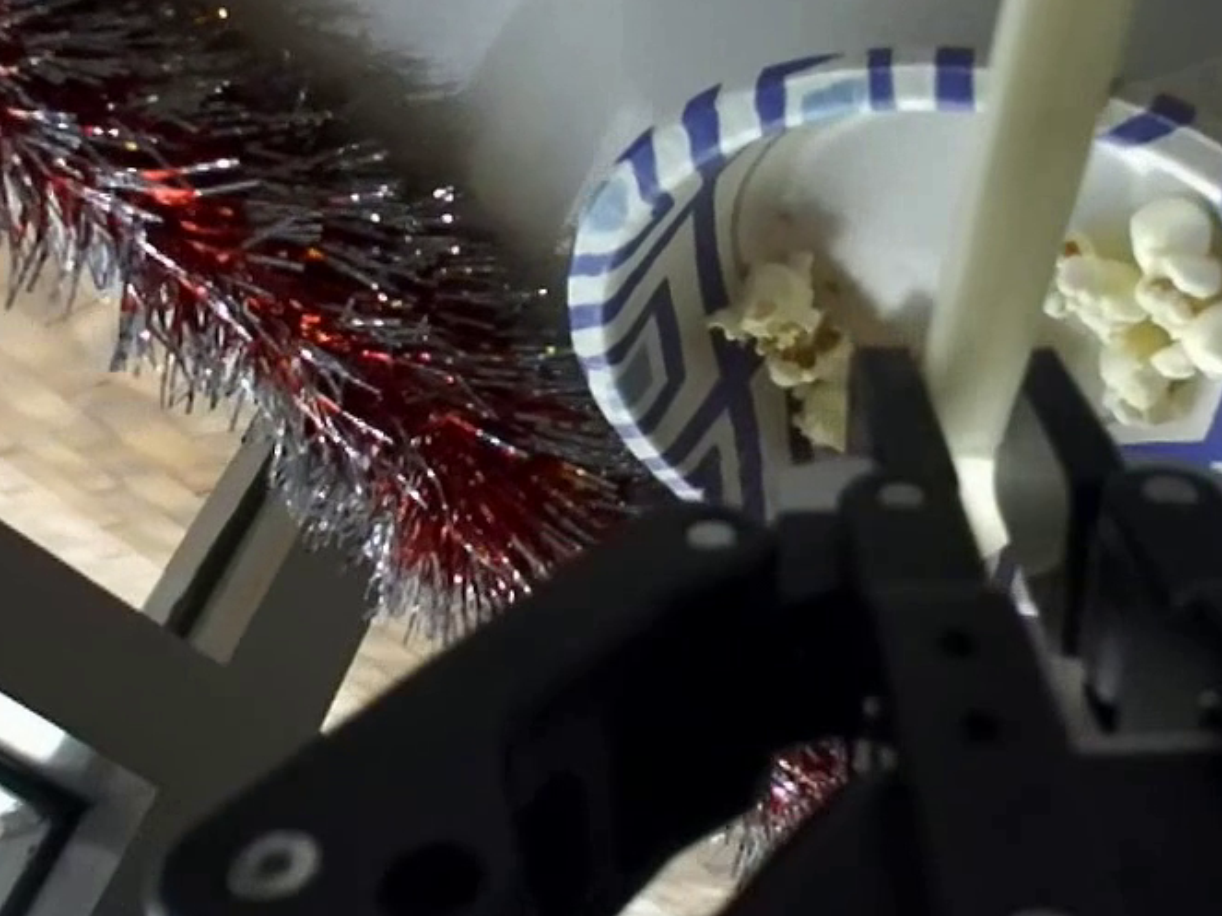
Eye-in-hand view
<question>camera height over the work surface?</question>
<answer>It's 20.2 cm up.</answer>
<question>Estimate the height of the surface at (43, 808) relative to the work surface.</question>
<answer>Its height is 6.6 cm.</answer>
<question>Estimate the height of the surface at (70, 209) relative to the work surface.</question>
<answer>It's 4.2 cm up.</answer>
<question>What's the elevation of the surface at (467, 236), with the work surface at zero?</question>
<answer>It's 0.0 cm up.</answer>
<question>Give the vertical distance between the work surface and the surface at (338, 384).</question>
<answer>It's 3.6 cm up.</answer>
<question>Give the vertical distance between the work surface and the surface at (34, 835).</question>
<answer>Its height is 7.4 cm.</answer>
